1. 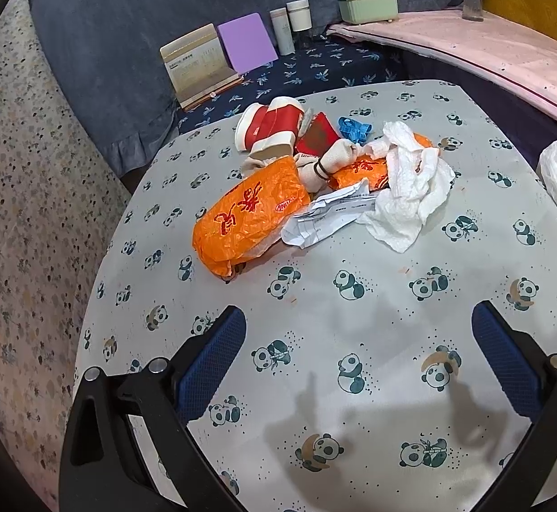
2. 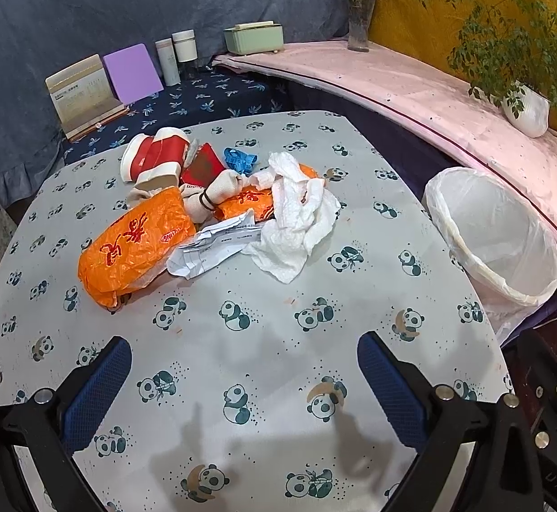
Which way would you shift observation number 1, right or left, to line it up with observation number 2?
left
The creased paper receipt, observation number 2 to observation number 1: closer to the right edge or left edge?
right edge
